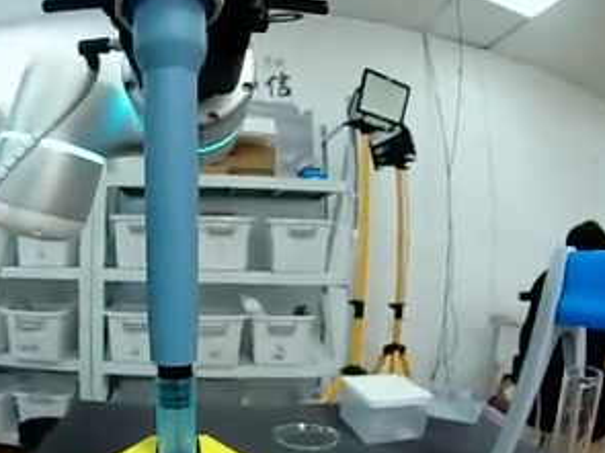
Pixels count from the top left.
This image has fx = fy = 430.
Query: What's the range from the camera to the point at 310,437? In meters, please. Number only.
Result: 0.39
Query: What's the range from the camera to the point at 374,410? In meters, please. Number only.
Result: 0.55
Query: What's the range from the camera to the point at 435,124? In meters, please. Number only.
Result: 2.76
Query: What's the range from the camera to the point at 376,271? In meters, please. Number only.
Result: 2.50
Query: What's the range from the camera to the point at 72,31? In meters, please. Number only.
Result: 2.26
